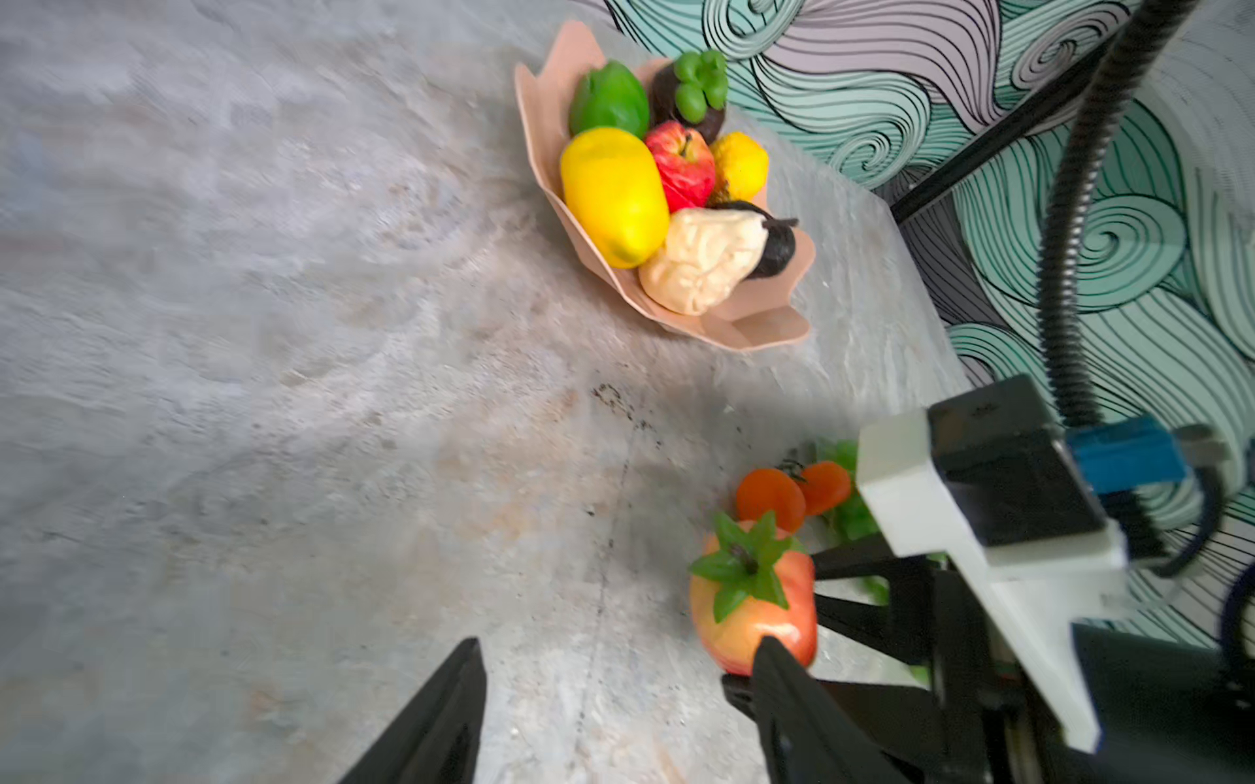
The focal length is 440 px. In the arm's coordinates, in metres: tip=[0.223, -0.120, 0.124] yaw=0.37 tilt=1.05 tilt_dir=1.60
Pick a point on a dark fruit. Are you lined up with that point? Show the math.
Dark fruit: at (782, 243)
Going straight down, the gripper lands at: (468, 657)
Gap right in the image ≈ 0.165 m
Gap up in the image ≈ 0.243 m
Image right, in the arm's axes = (cos(yaw), sin(yaw)) = (cos(0.37), sin(0.37)) = (0.932, 0.362)
Image up, in the arm's axes = (-sin(yaw), cos(yaw)) = (-0.362, 0.932)
Move = gap right * image right + gap up * image up = 0.165 * (0.932, 0.362) + 0.243 * (-0.362, 0.932) = (0.066, 0.286) m
New position = tip + move = (0.223, -0.120) + (0.066, 0.286) = (0.289, 0.166) m
Length of the move = sqrt(0.066^2 + 0.286^2) = 0.294 m
Lined up (within 0.02 m)? 0.294 >= 0.02, so no
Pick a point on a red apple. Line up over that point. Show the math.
Red apple: at (677, 145)
Going straight down, the gripper lands at: (468, 657)
Gap right in the image ≈ 0.082 m
Gap up in the image ≈ 0.294 m
Image right, in the arm's axes = (cos(yaw), sin(yaw)) = (cos(0.37), sin(0.37)) = (0.932, 0.362)
Image up, in the arm's axes = (-sin(yaw), cos(yaw)) = (-0.362, 0.932)
Move = gap right * image right + gap up * image up = 0.082 * (0.932, 0.362) + 0.294 * (-0.362, 0.932) = (-0.030, 0.304) m
New position = tip + move = (0.223, -0.120) + (-0.030, 0.304) = (0.193, 0.184) m
Length of the move = sqrt((-0.030)^2 + 0.304^2) = 0.305 m
Already lined up (within 0.02 m)? 0.305 >= 0.02, so no
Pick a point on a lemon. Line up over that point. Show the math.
Lemon: at (738, 153)
Going straight down, the gripper lands at: (468, 657)
Gap right in the image ≈ 0.137 m
Gap up in the image ≈ 0.317 m
Image right, in the arm's axes = (cos(yaw), sin(yaw)) = (cos(0.37), sin(0.37)) = (0.932, 0.362)
Image up, in the arm's axes = (-sin(yaw), cos(yaw)) = (-0.362, 0.932)
Move = gap right * image right + gap up * image up = 0.137 * (0.932, 0.362) + 0.317 * (-0.362, 0.932) = (0.013, 0.345) m
New position = tip + move = (0.223, -0.120) + (0.013, 0.345) = (0.236, 0.225) m
Length of the move = sqrt(0.013^2 + 0.345^2) = 0.345 m
Already lined up (within 0.02 m)? 0.345 >= 0.02, so no
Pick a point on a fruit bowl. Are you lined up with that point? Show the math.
Fruit bowl: at (755, 319)
Going straight down, the gripper lands at: (468, 657)
Gap right in the image ≈ 0.171 m
Gap up in the image ≈ 0.207 m
Image right, in the arm's axes = (cos(yaw), sin(yaw)) = (cos(0.37), sin(0.37)) = (0.932, 0.362)
Image up, in the arm's axes = (-sin(yaw), cos(yaw)) = (-0.362, 0.932)
Move = gap right * image right + gap up * image up = 0.171 * (0.932, 0.362) + 0.207 * (-0.362, 0.932) = (0.084, 0.255) m
New position = tip + move = (0.223, -0.120) + (0.084, 0.255) = (0.307, 0.135) m
Length of the move = sqrt(0.084^2 + 0.255^2) = 0.268 m
Lined up (within 0.02 m)? 0.268 >= 0.02, so no
